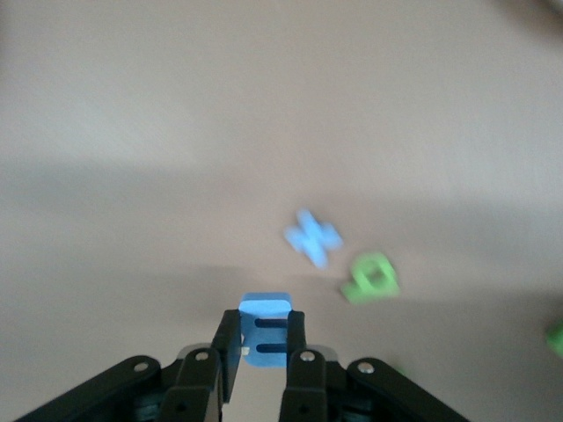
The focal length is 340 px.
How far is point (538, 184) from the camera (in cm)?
20.3
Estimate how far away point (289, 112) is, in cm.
20.3
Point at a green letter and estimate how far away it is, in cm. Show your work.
Position in the image: (370, 279)
Edge pixels: (347, 281), (395, 271)
Apparent size = √((395 − 347)² + (281 − 271)²) = 49 px
Real size ≈ 3.0 cm
Distance = focal length × real size ÷ apparent size = 340 × 3.0 ÷ 49 = 20.8 cm
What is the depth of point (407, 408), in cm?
9.1
